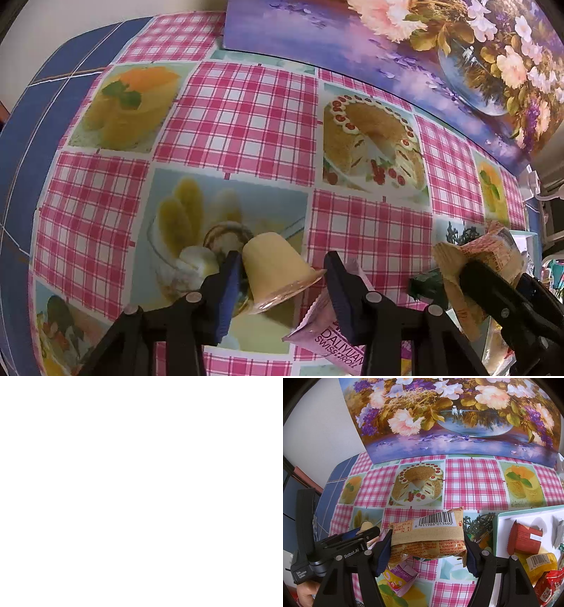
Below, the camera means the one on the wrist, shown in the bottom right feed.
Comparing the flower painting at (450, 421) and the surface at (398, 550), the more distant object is the flower painting at (450, 421).
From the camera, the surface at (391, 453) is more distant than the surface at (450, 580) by 0.134 meters.
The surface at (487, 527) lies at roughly 0.153 meters from the camera.
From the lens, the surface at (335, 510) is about 0.288 meters away.
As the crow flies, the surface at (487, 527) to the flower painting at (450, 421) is 0.214 meters.
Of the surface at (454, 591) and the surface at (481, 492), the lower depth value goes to the surface at (454, 591).
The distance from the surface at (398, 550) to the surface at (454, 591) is 0.125 meters.
